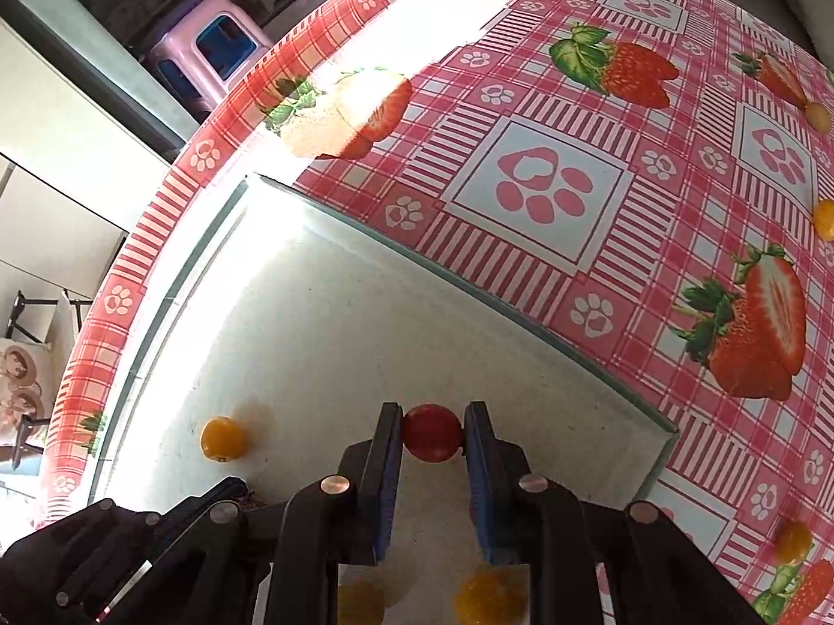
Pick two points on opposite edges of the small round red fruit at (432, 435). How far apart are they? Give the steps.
True span ≈ 2.0 cm
Endpoints: (432, 403), (432, 463)
Apparent span = 463 − 403 = 60 px
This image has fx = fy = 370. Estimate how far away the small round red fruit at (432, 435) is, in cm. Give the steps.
Distance = focal length × true span / apparent span = 370 × 2.0 / 60 = 12.3 cm
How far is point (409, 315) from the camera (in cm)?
15.3
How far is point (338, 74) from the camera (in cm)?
18.8
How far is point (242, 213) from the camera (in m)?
0.160
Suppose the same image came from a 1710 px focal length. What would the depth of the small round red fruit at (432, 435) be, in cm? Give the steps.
Distance = focal length × true span / apparent span = 1710 × 2.0 / 60 = 57.0 cm
